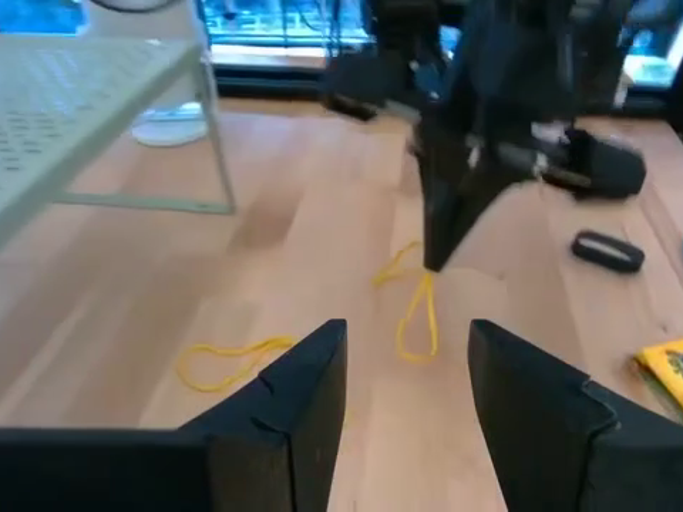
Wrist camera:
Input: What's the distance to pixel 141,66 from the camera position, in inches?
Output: roughly 12.2 in
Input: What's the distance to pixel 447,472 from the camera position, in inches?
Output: roughly 10.0 in
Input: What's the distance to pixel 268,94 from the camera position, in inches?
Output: roughly 24.9 in
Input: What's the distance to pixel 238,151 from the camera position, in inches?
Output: roughly 20.9 in
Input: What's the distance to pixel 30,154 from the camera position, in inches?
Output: roughly 8.9 in
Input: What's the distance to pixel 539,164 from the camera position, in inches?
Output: roughly 9.7 in
